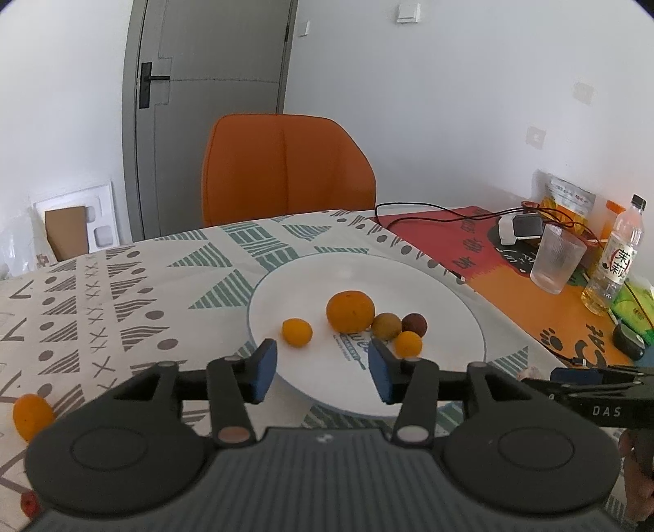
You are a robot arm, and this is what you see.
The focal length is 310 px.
Out of the spot at (387, 30) and the spot at (447, 57), which is closer in?
Answer:
The spot at (447, 57) is closest.
Does the spot at (86, 199) or the spot at (449, 26) sit farther from the camera?
Answer:
the spot at (86, 199)
As seen in the photo, which lies farther from the camera: the spot at (289, 330) or the spot at (174, 194)?
Answer:
My answer is the spot at (174, 194).
Distance of the spot at (251, 318) from camera < 50 cm?
Answer:
yes
